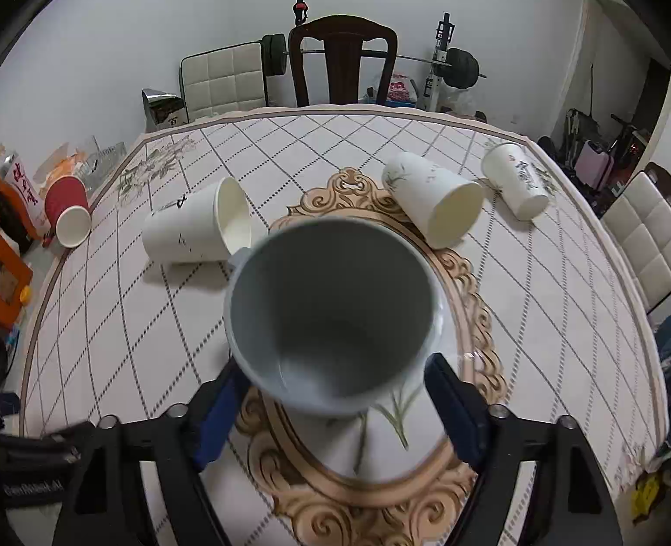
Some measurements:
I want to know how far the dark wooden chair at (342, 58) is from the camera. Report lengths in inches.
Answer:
Somewhere near 30.8 inches.
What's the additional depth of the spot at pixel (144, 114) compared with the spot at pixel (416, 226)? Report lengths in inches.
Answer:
17.3 inches farther.
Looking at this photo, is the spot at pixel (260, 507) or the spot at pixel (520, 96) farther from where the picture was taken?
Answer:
It's the spot at pixel (520, 96).
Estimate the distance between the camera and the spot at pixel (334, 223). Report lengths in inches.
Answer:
The spot at pixel (334, 223) sits about 4.5 inches away.
